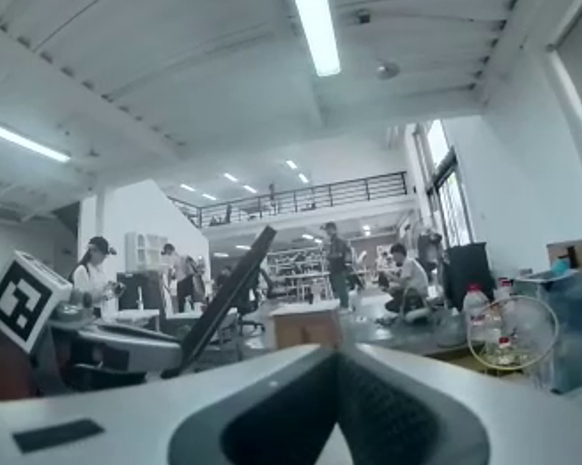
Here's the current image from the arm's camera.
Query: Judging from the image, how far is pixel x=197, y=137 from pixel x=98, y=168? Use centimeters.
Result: 192.9 centimeters.
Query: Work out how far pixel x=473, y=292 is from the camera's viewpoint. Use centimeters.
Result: 224.8 centimeters.
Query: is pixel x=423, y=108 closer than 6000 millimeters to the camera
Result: Yes.
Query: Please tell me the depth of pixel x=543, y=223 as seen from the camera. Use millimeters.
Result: 1818 millimeters.
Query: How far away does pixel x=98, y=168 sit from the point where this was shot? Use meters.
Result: 3.860 meters.
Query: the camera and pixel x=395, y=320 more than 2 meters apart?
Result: Yes.
